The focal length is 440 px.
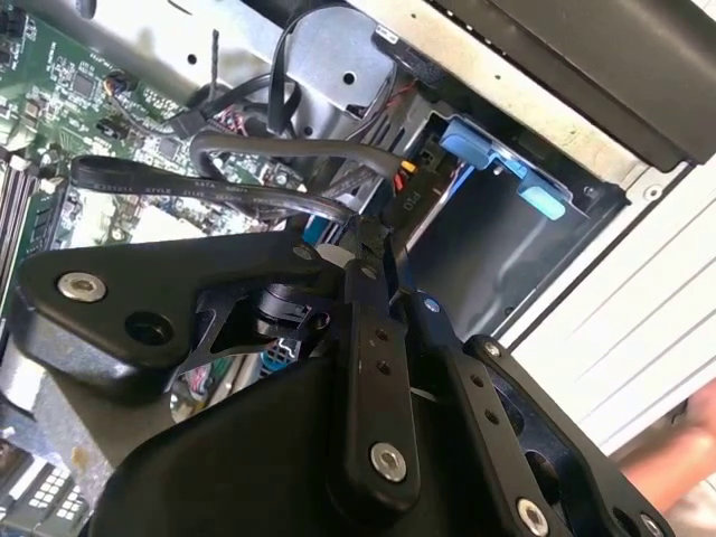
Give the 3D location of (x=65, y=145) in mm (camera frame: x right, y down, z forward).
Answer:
(-190, -80, 286)

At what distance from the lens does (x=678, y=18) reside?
116mm

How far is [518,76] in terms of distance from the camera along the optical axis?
4.79 inches

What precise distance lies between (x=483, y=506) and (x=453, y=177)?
114mm

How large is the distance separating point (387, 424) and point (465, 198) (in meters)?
0.219

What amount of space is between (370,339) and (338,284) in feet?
0.091

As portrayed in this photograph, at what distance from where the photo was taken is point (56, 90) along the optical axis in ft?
0.889

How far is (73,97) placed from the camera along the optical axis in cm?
27.2

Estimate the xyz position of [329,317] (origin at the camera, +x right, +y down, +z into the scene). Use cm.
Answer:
(-0.6, 1.2, 10.6)

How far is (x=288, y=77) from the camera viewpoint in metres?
0.191

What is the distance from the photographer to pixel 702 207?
12.13 inches

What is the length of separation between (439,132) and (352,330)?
0.088m

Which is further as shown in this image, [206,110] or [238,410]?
[206,110]

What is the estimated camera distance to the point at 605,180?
0.135 meters

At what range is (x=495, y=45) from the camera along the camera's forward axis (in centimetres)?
11.9

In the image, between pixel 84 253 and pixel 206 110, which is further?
pixel 206 110

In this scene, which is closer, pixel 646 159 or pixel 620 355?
pixel 646 159

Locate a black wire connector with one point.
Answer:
(402, 206)
